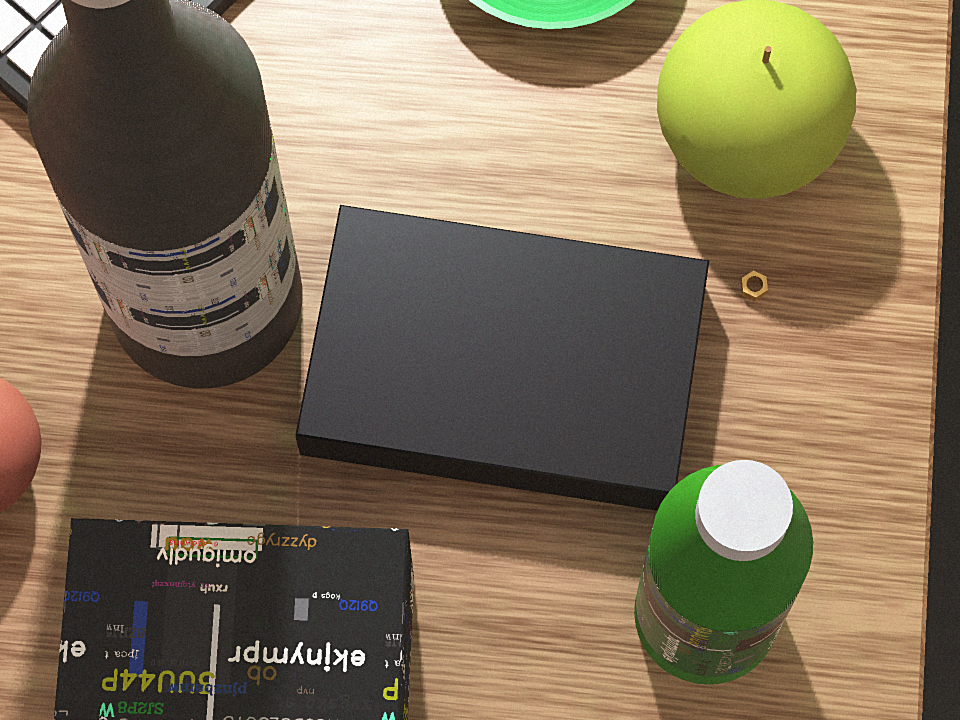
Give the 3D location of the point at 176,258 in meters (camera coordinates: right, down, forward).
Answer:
(-0.101, -0.034, 0.864)

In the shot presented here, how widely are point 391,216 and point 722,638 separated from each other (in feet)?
0.714

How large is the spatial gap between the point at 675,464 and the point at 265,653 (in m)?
0.173

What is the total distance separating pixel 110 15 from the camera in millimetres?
742

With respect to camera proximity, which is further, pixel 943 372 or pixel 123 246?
pixel 943 372

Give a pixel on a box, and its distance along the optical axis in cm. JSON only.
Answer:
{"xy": [503, 358], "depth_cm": 97.4}

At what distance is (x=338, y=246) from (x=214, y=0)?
0.123 meters

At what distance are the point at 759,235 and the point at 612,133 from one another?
7.2 centimetres

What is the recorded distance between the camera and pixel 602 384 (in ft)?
3.183

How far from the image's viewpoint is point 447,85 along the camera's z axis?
1038 millimetres

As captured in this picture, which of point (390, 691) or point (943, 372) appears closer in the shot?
point (390, 691)

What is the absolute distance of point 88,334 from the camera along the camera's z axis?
1006 mm

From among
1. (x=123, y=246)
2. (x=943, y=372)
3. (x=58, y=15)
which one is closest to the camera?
(x=123, y=246)

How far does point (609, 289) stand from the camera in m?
0.982

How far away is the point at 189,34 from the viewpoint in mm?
793

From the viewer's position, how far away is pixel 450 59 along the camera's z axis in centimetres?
104.2

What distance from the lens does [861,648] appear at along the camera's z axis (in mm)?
966

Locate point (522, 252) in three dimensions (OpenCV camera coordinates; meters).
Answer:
(0.016, -0.041, 0.987)
